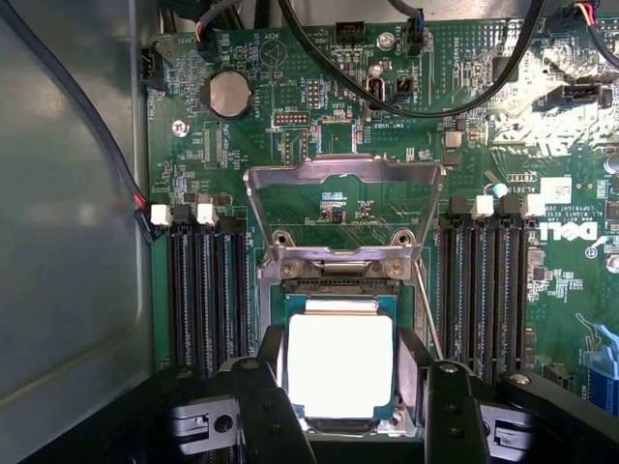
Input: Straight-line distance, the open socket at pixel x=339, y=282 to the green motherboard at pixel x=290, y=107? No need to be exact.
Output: 8 cm
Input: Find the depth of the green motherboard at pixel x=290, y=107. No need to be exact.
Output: 18 cm
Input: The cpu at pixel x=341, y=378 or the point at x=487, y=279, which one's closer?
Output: the cpu at pixel x=341, y=378
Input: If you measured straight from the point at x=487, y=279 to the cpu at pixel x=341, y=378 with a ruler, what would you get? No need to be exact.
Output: 8 cm
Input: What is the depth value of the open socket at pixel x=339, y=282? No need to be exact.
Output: 17 cm
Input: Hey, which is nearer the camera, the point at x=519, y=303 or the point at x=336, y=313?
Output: the point at x=336, y=313
